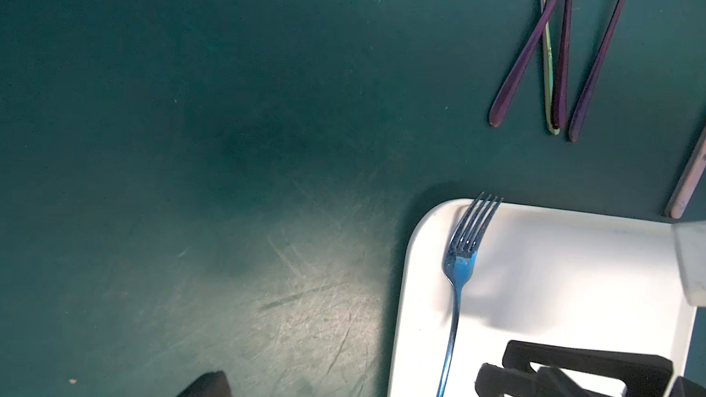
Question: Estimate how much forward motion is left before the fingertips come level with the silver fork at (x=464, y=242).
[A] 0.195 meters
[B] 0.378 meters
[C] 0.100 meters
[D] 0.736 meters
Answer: C

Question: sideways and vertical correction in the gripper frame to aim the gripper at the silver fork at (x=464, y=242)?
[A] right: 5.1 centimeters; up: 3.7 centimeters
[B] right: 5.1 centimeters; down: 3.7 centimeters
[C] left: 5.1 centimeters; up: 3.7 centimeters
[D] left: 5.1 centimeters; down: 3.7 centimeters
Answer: B

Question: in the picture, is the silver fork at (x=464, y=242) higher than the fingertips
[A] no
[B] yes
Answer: B

